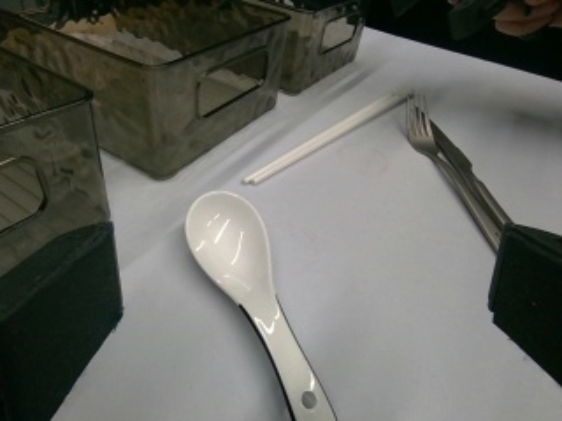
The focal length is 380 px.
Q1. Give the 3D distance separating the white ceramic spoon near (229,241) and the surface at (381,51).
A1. 0.389m

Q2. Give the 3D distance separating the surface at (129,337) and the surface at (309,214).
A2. 0.128m

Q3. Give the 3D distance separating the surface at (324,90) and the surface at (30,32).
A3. 0.251m

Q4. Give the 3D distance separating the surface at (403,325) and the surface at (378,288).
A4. 0.023m

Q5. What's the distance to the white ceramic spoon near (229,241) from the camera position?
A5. 0.210m

